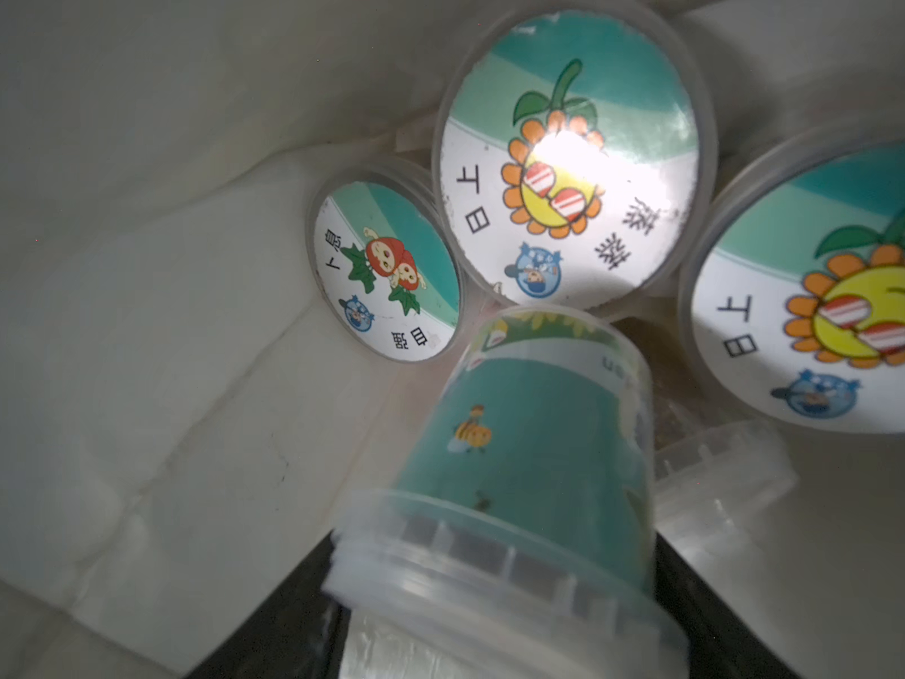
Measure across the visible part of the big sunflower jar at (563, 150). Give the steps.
True span ≈ 8.1 cm
Edges: (436, 133), (714, 171)
Apparent span = √((714 - 436)² + (171 - 133)²) = 281 px
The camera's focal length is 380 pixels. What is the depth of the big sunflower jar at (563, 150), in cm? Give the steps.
Distance from the camera = focal length · true span / apparent span = 380 · 8.1 / 281 = 11.0 cm
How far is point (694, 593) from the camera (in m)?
0.072
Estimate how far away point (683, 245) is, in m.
0.104
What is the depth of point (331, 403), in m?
0.171
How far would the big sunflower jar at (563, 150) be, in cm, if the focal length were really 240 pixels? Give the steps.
Distance from the camera = focal length · true span / apparent span = 240 · 8.1 / 281 = 6.9 cm
